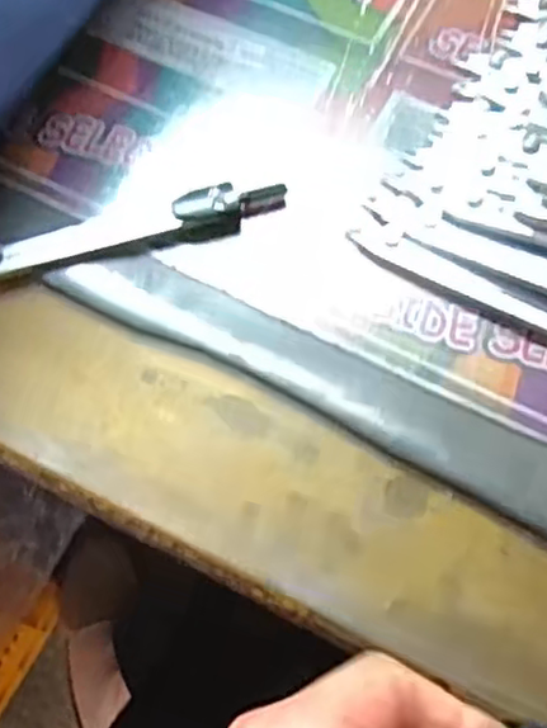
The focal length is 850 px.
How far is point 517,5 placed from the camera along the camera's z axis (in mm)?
338

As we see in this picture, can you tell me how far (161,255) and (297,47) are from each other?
10.4 centimetres

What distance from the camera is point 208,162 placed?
30.7cm

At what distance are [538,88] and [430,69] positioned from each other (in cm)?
4.2

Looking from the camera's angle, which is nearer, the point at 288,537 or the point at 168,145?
the point at 288,537

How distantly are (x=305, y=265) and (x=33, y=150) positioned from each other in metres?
0.110

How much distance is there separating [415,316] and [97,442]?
112 millimetres

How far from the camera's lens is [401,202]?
0.295 metres

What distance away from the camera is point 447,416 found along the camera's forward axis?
10.54 inches

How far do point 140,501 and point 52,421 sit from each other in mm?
39

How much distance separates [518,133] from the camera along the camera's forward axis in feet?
0.972

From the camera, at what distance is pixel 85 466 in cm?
26.2

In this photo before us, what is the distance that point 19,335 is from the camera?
0.278 m

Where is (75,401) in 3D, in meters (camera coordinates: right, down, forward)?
(-0.064, 0.012, 0.270)

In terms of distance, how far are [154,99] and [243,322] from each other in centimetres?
10.2

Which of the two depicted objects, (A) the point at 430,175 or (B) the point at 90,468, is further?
(A) the point at 430,175

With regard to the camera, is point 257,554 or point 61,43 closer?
point 257,554

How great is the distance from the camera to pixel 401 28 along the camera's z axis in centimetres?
33.5

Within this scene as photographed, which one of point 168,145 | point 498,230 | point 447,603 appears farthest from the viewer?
point 168,145

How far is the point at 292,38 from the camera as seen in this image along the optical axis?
0.331 m

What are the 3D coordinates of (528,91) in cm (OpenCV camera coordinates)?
(8.9, -9.6, 30.5)

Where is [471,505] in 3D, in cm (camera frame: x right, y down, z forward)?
(5.9, 4.2, 25.9)

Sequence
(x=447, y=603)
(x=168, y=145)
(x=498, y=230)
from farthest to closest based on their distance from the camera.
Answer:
(x=168, y=145), (x=498, y=230), (x=447, y=603)
